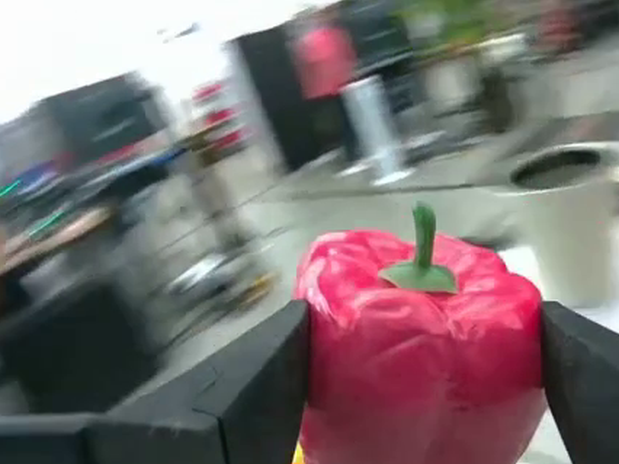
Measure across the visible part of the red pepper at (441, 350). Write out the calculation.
Physical size ≈ 4.9 cm
Edge pixels: (311, 354), (541, 347)
Size in pixels = √((541 - 311)² + (354 - 347)²) = 230 px
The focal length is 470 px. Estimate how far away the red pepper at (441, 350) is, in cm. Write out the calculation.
Depth = focal length × physical size / size in pixels = 470 × 4.9 / 230 = 10.0 cm
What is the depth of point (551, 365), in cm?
9.7
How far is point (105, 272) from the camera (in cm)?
231.2
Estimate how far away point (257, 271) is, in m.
3.14
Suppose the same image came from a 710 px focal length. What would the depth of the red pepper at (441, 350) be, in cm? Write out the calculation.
Depth = focal length × physical size / size in pixels = 710 × 4.9 / 230 = 15.1 cm
